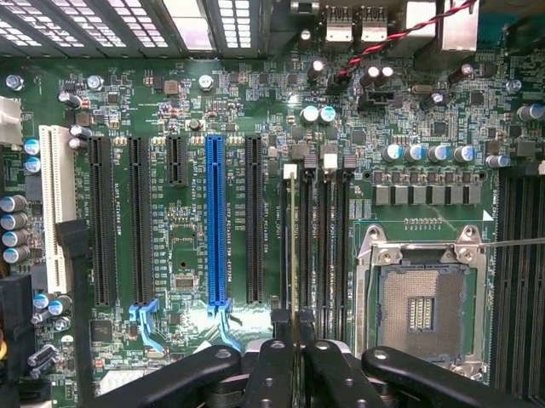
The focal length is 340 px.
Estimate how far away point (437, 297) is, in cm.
19.1
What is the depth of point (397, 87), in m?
0.18
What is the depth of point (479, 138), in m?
0.19
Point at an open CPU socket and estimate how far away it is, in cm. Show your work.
Location: (421, 310)
Endpoints: (356, 298), (484, 300)
Size in the image = √((484 − 356)² + (300 − 298)²) = 128 px
Real size ≈ 7.6 cm
Depth = focal length × real size / size in the image = 340 × 7.6 / 128 = 20.2 cm
